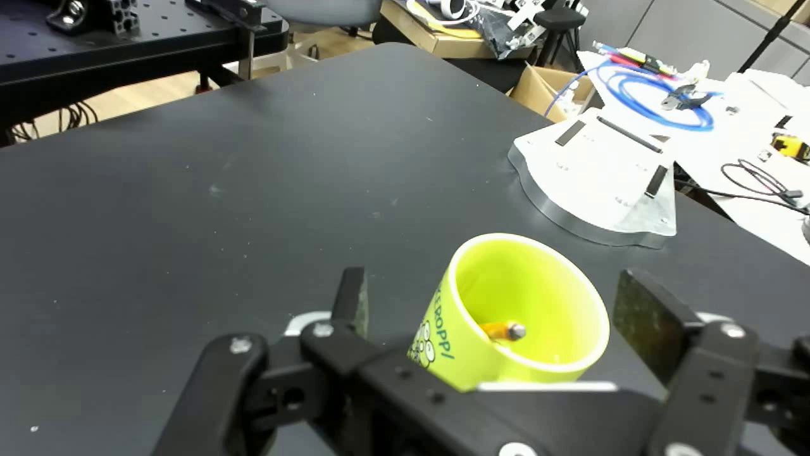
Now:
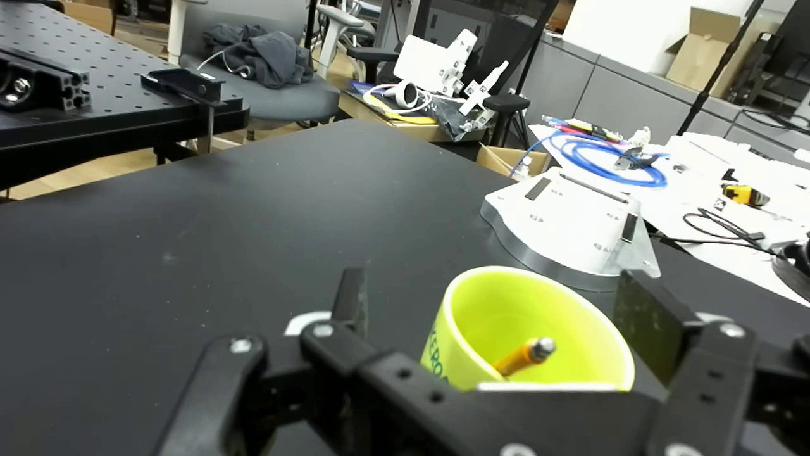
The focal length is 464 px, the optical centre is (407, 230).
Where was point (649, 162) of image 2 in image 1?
[700, 102]
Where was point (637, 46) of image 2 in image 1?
out of view
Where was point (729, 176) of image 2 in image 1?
[783, 124]
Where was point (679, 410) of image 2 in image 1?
on the gripper
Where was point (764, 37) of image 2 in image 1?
out of view
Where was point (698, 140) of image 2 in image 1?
[760, 80]
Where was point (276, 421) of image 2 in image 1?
on the gripper
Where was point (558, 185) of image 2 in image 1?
[592, 129]
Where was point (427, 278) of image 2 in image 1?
[447, 223]
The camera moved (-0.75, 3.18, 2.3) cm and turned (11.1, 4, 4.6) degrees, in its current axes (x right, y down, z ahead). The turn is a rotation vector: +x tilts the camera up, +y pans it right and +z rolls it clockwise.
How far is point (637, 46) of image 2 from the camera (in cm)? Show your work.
Same point in image 1: out of view, so can't triangulate
Depth ≈ 234.5 cm
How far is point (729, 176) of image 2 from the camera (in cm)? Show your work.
Same point in image 1: (783, 124)
Lens distortion: small
Without the rotation = (783, 124) rotated by (-11.1, -4, -4.6) degrees = (717, 193)
Shift in y = 193 − 176 = 17 px
Pixels from centre = 193 − 230 = -37 px
Depth = (focal length × move down − pixels from centre × move ahead) ÷ shift = (464 × 3.18 − (-37) × 2.3) ÷ 17 = (1475.52 − (-85.1)) ÷ 17 = 1560.62 ÷ 17 = 91.8 cm
